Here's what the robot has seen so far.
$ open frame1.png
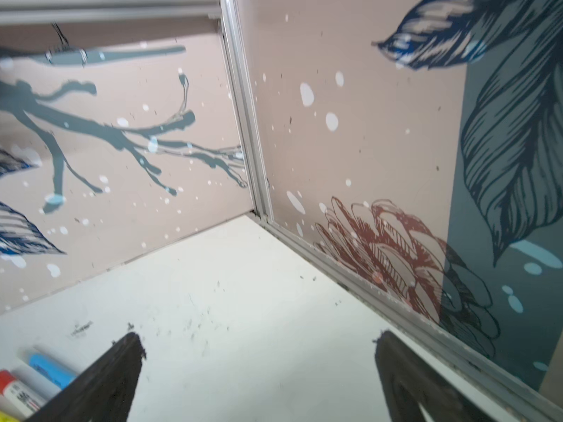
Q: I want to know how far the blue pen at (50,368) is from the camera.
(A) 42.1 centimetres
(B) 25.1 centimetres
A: (B) 25.1 centimetres
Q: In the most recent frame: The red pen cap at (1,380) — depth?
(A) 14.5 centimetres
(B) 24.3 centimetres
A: (B) 24.3 centimetres
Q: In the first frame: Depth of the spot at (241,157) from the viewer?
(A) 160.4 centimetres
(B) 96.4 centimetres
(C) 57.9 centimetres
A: (C) 57.9 centimetres
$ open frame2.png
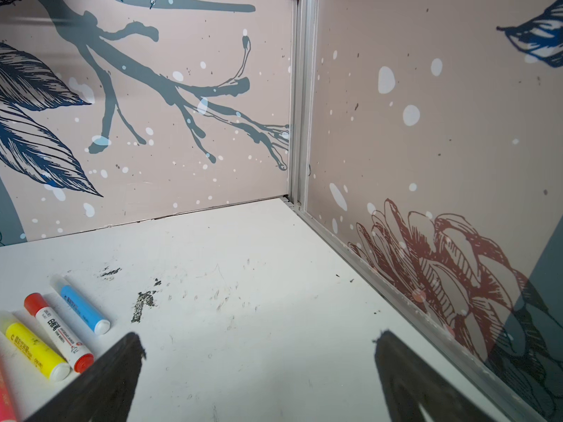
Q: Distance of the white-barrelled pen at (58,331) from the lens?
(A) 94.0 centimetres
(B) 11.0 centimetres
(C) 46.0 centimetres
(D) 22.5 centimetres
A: (D) 22.5 centimetres
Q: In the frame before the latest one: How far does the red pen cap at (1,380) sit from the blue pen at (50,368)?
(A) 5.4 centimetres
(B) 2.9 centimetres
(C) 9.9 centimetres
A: (A) 5.4 centimetres
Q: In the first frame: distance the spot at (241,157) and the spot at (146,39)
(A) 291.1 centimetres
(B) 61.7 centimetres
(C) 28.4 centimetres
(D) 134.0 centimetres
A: (C) 28.4 centimetres
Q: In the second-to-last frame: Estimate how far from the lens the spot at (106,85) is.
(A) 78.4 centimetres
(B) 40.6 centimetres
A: (B) 40.6 centimetres
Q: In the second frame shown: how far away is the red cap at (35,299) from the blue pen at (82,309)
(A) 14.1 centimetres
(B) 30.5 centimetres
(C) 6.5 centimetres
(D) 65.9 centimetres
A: (C) 6.5 centimetres
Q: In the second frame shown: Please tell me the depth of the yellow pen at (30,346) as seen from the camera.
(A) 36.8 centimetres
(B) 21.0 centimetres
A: (B) 21.0 centimetres
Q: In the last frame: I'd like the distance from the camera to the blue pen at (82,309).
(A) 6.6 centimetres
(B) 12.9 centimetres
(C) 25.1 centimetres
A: (C) 25.1 centimetres
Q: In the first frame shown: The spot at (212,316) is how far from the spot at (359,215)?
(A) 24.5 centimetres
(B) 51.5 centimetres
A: (A) 24.5 centimetres
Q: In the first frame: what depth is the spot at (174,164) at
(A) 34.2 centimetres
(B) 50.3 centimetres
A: (B) 50.3 centimetres
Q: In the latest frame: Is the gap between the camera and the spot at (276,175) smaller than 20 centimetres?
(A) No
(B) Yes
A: (A) No
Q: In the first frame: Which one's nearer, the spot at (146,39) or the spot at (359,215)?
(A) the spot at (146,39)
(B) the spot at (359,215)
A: (B) the spot at (359,215)
